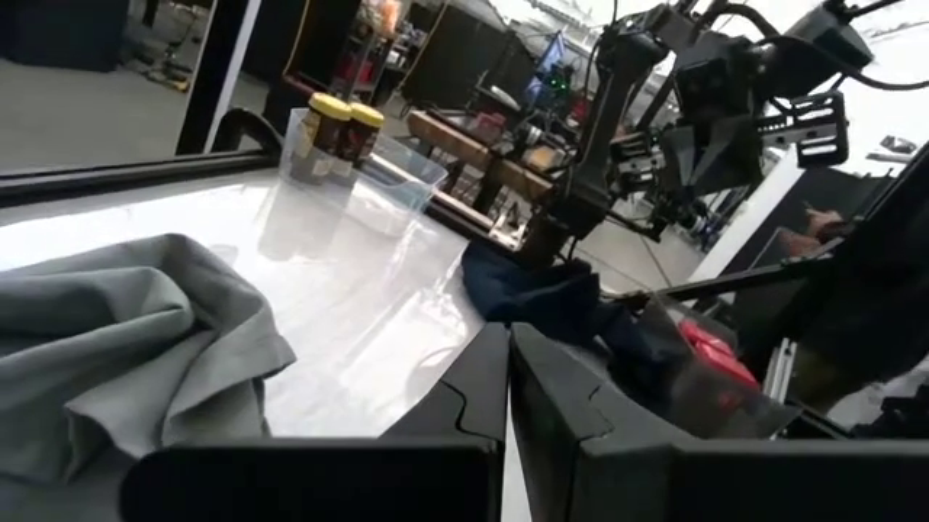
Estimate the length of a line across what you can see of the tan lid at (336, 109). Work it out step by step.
True span ≈ 4.7 cm
Endpoints: (313, 97), (350, 116)
Span in the image = sqrt((350 - 313)^2 + (116 - 97)^2) = 42 px
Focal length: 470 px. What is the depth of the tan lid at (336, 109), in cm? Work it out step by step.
Depth = focal length * true span / span in the image = 470 * 4.7 / 42 = 52.6 cm
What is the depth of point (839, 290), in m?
0.637
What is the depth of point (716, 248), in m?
3.918
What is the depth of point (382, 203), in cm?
64.2
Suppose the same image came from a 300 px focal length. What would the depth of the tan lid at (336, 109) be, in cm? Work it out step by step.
Depth = focal length * true span / span in the image = 300 * 4.7 / 42 = 33.6 cm
